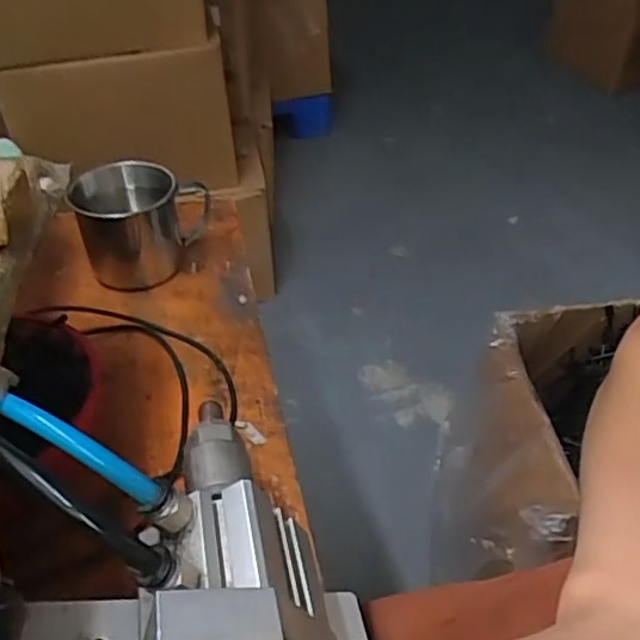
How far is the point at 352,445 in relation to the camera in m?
1.313

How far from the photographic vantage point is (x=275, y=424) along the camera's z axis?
15.47 inches

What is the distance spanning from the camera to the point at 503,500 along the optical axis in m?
0.727

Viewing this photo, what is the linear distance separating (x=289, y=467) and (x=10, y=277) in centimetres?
17.7

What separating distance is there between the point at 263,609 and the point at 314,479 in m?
1.065

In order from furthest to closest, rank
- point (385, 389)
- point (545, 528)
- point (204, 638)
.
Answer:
1. point (385, 389)
2. point (545, 528)
3. point (204, 638)

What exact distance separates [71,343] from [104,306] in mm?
110

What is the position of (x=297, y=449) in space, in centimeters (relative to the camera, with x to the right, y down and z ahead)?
(-4.3, 25.2, 130.6)

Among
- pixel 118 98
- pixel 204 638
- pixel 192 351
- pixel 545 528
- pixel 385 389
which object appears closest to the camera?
pixel 204 638

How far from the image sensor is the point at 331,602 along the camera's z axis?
0.972 feet

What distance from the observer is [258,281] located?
1662mm

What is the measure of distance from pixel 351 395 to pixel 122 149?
0.732m

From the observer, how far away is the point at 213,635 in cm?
19.6

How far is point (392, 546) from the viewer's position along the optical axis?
116.3 cm

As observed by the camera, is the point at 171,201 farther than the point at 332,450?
No

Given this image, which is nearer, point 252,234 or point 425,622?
point 425,622

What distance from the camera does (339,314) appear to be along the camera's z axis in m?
1.829

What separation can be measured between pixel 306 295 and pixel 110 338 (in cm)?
135.9

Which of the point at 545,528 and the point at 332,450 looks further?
the point at 332,450

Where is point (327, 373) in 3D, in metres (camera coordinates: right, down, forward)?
(0.018, 0.123, 1.553)

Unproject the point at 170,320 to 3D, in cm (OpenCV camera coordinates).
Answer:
(-10.4, 0.0, 46.6)

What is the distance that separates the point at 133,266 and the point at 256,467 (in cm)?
21.3

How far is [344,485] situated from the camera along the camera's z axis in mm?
1242
